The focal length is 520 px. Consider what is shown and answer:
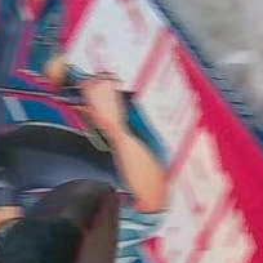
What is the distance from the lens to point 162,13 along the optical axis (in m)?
0.186

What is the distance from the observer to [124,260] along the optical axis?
0.163m

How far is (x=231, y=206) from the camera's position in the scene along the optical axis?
0.144 metres

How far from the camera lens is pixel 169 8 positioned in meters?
0.190

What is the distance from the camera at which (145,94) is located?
0.585 feet

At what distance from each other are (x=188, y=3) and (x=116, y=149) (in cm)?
5.8

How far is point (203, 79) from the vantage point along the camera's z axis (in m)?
0.165

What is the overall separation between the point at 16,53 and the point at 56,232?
0.535 ft

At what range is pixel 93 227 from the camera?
0.274 ft

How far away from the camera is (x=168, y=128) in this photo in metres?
0.168

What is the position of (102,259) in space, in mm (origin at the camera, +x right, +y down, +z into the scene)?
(-5, 22, 89)

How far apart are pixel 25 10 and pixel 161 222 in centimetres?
12.0

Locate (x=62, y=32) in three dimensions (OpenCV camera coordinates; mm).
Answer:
(-26, -38, 214)

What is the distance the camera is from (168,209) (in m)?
0.158

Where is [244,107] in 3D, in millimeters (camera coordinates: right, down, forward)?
(34, -7, 157)

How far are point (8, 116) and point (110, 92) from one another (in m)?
0.051

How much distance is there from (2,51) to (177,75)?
93mm

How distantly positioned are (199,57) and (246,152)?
1.62 inches
